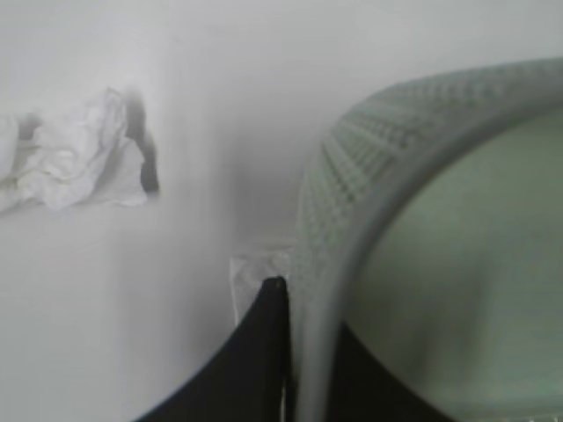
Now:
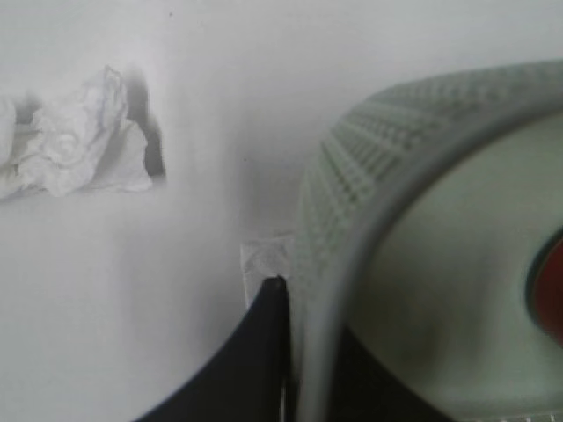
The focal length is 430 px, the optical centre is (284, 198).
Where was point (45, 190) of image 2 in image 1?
[43, 203]
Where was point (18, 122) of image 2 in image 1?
[20, 138]
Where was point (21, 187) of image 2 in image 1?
[20, 201]
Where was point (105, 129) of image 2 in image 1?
[104, 147]
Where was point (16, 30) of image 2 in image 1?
[19, 50]
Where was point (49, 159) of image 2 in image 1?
[49, 174]
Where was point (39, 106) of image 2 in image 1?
[40, 124]
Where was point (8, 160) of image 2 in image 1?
[9, 174]
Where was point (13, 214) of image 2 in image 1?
[11, 227]
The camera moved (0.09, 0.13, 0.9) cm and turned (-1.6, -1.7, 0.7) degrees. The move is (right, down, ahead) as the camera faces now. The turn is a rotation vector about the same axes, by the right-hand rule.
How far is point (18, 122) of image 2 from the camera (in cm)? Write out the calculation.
In image 1: (20, 138)
Lens distortion: small
With the camera's turn undone = (20, 138) rotated by (1.6, 1.7, -0.7) degrees = (35, 130)
Disparity in x = 35 - 18 = 17 px
Pixels from centre = 35 - 284 = -249 px
Depth = (focal length × move right - pixels from centre × move ahead) / disparity = (430 × 0.09 - (-249) × 0.9) / 17 = (38.7 - (-224.1)) / 17 = 262.8 / 17 = 15.5 cm
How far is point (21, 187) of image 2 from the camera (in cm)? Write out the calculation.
In image 1: (20, 201)
Lens distortion: small
With the camera's turn undone = (20, 201) rotated by (1.6, 1.7, -0.7) degrees = (37, 192)
Disparity in x = 37 - 21 = 16 px
Pixels from centre = 37 - 284 = -247 px
Depth = (focal length × move right - pixels from centre × move ahead) / disparity = (430 × 0.09 - (-247) × 0.9) / 16 = (38.7 - (-222.3)) / 16 = 261 / 16 = 16.3 cm
